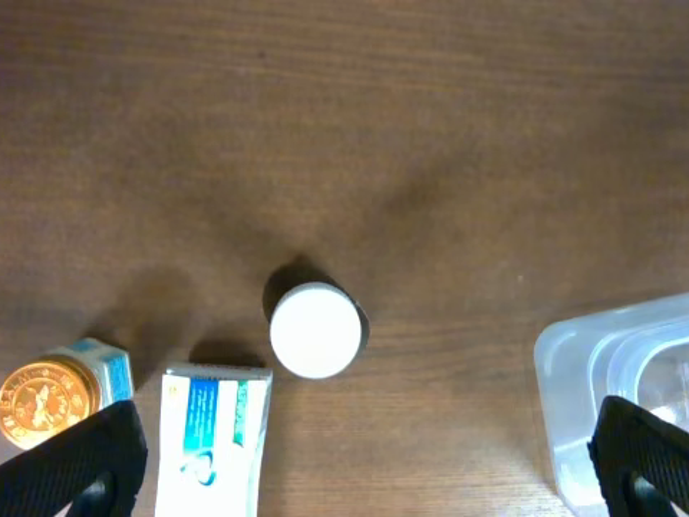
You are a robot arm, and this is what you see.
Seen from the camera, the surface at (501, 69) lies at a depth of 27.3 cm.
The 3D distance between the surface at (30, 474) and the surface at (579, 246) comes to 27.9 cm.
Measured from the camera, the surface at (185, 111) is 26.3 cm away.
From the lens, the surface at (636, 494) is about 7.9 cm away.
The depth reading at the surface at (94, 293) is 25.9 cm.
